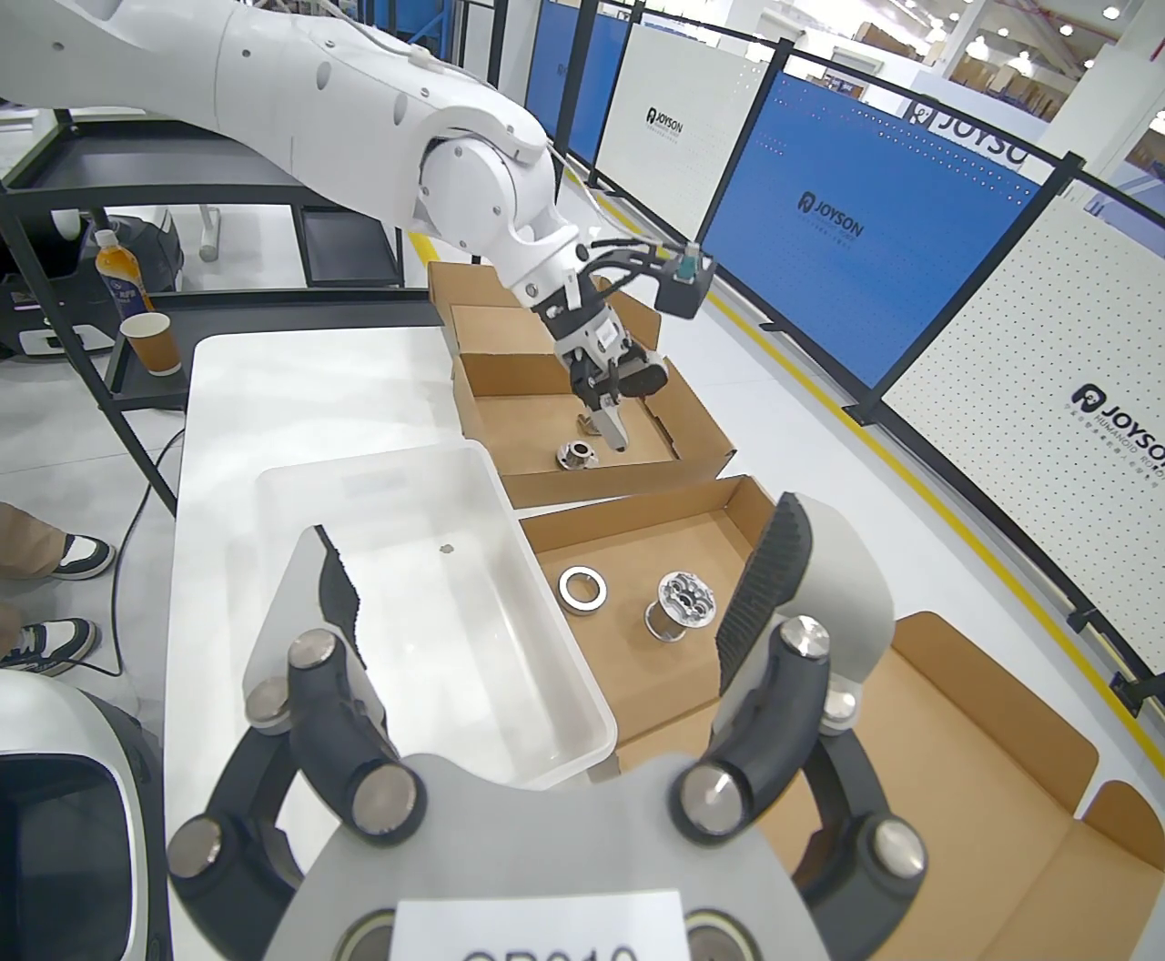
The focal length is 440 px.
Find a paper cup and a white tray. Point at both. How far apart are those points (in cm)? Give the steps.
Paper cup: at (147, 331), depth ≈ 58.2 cm
White tray: at (479, 672), depth ≈ 36.7 cm
Offset in the image plane ≈ 66.3 cm
Depth offset = 58.2 − 36.7 = 21.5 cm
Straight-line distance = √(offset in the image plane² + depth offset²) = √(66.3² + 21.5²) = 69.7 cm
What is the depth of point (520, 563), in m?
0.361
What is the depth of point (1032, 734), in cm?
30.2
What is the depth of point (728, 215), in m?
1.439
